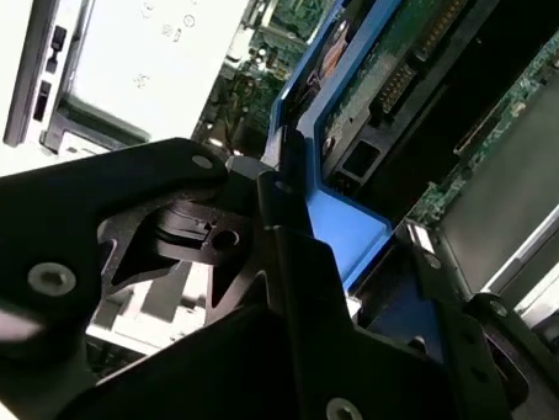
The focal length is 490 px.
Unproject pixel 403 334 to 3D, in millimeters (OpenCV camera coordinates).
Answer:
(28, 28, 107)

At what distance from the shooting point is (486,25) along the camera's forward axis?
0.112m

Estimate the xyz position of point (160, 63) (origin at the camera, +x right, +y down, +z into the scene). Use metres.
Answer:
(-0.069, -0.085, 0.285)

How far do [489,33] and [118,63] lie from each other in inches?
9.02

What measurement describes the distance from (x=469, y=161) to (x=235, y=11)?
28.5cm

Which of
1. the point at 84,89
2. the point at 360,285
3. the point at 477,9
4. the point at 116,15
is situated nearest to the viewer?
the point at 477,9

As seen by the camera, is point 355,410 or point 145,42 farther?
point 145,42

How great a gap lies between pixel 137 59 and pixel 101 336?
43.9cm

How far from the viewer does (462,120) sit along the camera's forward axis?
0.124m

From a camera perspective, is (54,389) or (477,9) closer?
(54,389)

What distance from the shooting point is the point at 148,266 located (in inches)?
4.09

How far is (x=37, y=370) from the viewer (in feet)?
0.222

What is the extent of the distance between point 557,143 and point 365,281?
292mm

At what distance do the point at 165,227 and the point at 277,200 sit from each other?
0.083 ft

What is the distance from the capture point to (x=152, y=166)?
9.9 centimetres

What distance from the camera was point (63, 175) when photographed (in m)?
0.087

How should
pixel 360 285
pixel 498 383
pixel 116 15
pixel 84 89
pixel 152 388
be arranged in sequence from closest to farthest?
1. pixel 152 388
2. pixel 498 383
3. pixel 360 285
4. pixel 116 15
5. pixel 84 89

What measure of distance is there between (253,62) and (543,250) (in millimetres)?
272

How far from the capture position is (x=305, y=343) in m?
0.074

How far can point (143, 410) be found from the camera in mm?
62

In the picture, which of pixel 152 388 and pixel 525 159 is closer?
pixel 152 388

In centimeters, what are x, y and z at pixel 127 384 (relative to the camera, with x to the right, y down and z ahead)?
(-2.0, 2.3, 6.4)

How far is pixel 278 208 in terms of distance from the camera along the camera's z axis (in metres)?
0.108
